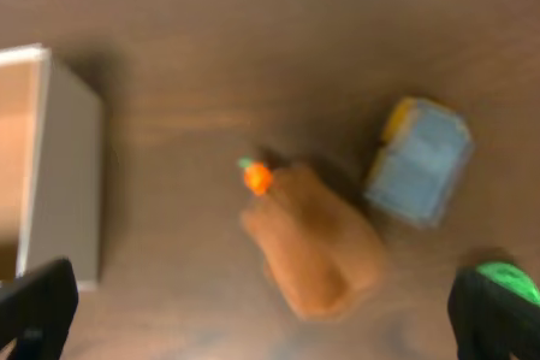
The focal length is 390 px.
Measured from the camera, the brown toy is 26.4 cm away.
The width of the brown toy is 9.7 cm.
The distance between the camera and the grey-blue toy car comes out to 27.8 cm.
